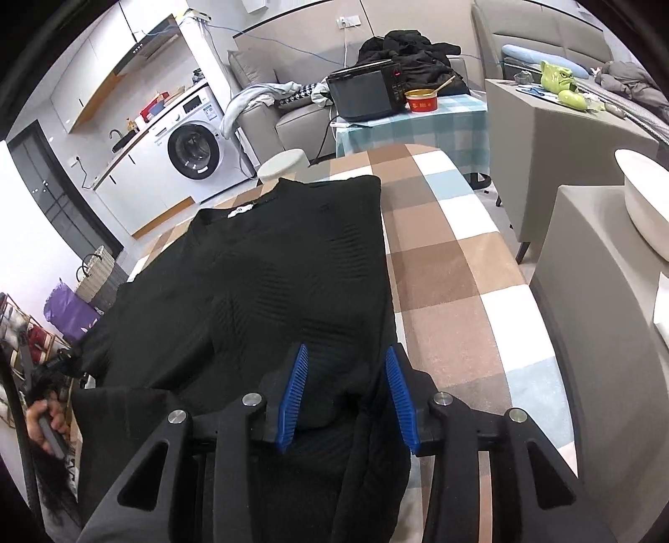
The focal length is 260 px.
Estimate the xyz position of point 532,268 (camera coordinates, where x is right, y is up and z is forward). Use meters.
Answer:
(0.599, 0.061, 0.644)

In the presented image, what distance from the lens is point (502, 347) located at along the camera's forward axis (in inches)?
6.58

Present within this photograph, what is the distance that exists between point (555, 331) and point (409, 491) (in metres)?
0.235

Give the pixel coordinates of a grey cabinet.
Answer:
(606,293)

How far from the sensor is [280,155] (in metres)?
1.428

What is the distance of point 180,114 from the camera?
1.346 m

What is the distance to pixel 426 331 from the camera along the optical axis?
0.198m

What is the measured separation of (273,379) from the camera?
0.303ft

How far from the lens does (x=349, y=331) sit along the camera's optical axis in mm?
193

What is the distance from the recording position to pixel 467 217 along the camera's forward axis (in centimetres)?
25.8

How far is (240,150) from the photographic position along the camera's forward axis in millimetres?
1687

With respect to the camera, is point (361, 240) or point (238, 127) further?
point (238, 127)

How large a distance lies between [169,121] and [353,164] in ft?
6.694

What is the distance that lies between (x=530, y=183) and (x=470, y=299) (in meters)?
0.489

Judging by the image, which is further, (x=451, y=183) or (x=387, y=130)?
(x=387, y=130)

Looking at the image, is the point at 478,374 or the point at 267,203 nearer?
the point at 478,374

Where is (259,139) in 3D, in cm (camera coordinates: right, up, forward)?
(-55.4, 99.4, 144.3)

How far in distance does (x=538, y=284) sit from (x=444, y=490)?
307 millimetres

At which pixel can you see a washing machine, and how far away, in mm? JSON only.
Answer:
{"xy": [197, 150], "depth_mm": 1657}

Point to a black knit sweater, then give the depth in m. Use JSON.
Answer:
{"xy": [284, 267], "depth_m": 0.257}

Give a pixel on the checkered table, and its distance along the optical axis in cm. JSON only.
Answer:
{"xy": [451, 267], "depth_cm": 22.6}
